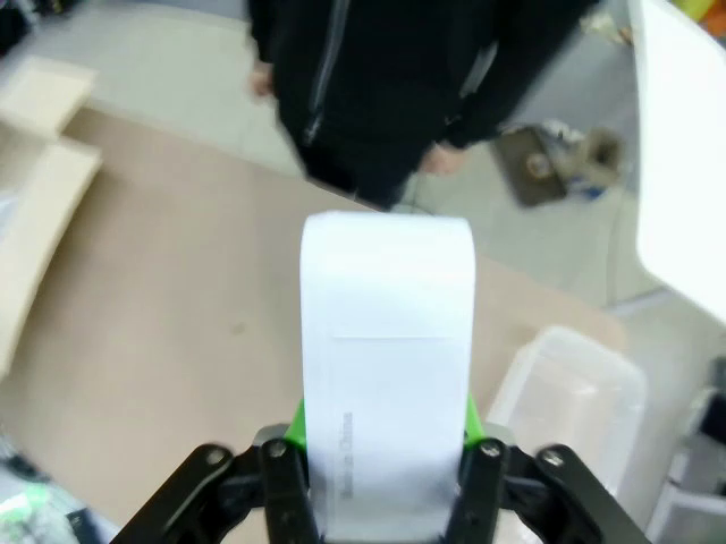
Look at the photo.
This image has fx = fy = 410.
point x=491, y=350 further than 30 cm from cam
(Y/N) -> Y
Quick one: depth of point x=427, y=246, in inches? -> 3.9 in
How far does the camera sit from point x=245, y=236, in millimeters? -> 582 mm
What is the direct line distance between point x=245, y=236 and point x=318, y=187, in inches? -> 5.2 in
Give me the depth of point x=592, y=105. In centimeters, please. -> 158.4 cm
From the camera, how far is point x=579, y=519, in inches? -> 3.0 in
